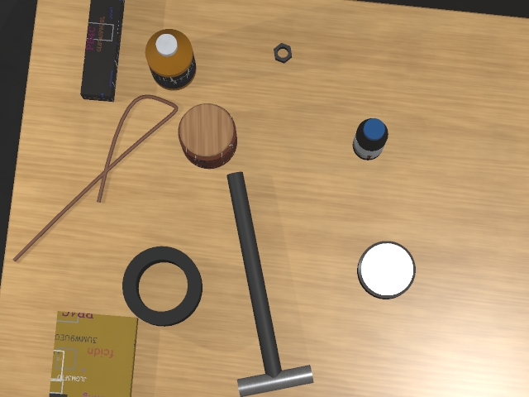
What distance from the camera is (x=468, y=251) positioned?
220.7cm

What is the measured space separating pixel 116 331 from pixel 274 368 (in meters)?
0.24

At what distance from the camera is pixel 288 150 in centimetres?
222.8

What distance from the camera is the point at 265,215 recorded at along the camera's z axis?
2.21 metres

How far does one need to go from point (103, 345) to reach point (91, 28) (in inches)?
18.66

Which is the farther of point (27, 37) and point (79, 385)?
point (27, 37)

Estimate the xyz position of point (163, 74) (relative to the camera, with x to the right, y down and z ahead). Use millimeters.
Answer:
(-146, -180, 2129)

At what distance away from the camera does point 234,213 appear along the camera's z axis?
220.1 cm

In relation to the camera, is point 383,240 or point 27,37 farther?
point 27,37

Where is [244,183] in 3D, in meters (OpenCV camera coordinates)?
(-0.030, -0.023, 2.202)

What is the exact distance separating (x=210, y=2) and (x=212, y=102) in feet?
0.51

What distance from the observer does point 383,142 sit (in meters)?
2.12

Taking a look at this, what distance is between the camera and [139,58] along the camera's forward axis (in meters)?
2.25

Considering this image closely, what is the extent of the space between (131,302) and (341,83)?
0.46 metres

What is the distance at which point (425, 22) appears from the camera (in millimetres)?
2252

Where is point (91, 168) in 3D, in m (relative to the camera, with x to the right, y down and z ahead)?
(-0.262, -0.046, 2.225)

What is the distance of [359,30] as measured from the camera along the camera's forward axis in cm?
225.1

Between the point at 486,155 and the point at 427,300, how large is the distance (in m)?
0.24

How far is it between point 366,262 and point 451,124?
25.3 cm

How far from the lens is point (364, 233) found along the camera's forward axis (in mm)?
2211
